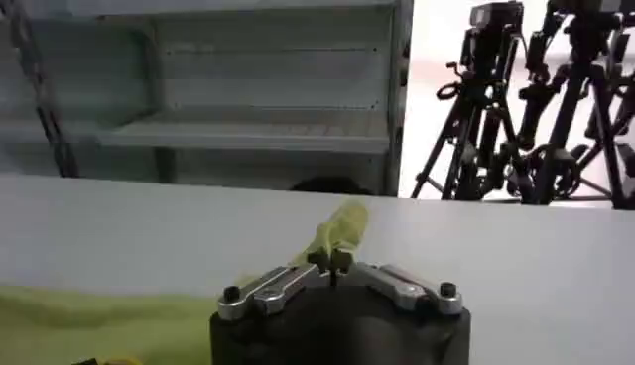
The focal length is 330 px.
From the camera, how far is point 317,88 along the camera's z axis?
47.51 inches

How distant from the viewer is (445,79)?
114.8 cm

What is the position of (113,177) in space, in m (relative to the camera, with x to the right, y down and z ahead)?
(-0.711, -0.041, 1.115)

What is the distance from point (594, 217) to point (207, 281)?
427 millimetres

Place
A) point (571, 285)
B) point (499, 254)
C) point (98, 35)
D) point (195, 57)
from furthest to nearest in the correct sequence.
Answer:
1. point (195, 57)
2. point (98, 35)
3. point (499, 254)
4. point (571, 285)

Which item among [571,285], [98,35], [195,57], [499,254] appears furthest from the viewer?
[195,57]

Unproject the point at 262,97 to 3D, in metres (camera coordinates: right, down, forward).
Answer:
(-0.226, -0.348, 1.255)

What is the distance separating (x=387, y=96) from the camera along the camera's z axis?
1.177m

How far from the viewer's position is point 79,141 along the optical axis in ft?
3.209

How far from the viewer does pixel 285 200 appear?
428mm

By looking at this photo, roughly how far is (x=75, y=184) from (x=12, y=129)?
0.911 meters

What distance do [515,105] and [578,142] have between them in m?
0.261

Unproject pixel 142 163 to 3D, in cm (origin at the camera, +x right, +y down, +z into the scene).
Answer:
(-69.0, -9.9, 125.8)

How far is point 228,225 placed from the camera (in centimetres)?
37.4

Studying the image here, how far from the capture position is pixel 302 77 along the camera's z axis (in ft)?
3.941

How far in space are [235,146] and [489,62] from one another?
74.3 cm

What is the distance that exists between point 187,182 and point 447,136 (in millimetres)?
1065

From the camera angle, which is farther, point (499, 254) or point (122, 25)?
point (122, 25)

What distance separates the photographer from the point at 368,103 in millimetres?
1197

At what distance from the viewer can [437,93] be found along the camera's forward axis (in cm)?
110.4

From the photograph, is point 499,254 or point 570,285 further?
point 499,254

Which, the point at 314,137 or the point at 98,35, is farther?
the point at 98,35

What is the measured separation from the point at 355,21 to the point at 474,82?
1.481ft
